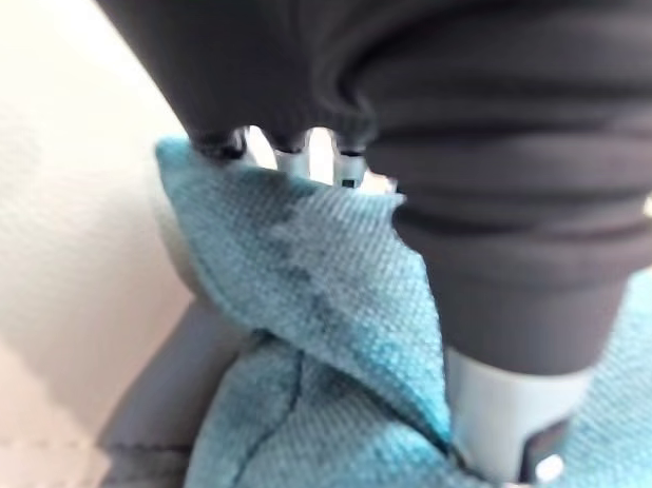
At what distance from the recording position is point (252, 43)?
0.064m

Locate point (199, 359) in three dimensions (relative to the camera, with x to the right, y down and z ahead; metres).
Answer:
(-0.044, 0.041, 0.110)

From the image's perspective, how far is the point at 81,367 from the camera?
9.1cm

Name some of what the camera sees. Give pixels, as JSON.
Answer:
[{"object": "cushion", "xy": [324, 311]}]

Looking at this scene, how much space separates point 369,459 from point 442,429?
2.0 cm

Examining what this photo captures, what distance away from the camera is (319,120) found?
8.5cm

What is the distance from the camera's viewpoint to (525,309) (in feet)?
0.158

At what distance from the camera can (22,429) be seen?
82 mm

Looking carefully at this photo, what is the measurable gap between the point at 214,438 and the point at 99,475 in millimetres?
31

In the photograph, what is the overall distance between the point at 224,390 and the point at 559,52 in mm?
117

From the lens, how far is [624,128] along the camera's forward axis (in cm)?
4.1

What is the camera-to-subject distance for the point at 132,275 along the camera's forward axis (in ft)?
0.338

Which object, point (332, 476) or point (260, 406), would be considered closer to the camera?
point (332, 476)

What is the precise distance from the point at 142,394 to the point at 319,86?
10.2 centimetres

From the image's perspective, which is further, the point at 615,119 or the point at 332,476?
the point at 332,476

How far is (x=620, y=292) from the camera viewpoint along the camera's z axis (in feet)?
0.163

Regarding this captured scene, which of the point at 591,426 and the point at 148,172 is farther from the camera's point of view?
the point at 148,172

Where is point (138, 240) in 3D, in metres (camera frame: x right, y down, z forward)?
(-0.061, -0.001, 0.106)
